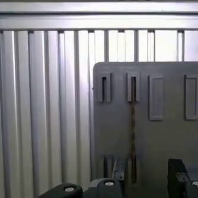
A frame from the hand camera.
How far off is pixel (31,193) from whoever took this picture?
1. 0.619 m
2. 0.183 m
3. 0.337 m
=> 3.
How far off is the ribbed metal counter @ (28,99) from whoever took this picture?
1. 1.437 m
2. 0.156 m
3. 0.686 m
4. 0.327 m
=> 4.
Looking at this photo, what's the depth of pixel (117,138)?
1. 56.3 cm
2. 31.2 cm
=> 2.
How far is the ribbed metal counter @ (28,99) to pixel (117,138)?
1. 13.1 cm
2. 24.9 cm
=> 1.
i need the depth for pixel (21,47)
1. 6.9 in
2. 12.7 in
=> 2.
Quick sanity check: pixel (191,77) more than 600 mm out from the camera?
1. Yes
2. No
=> 2.
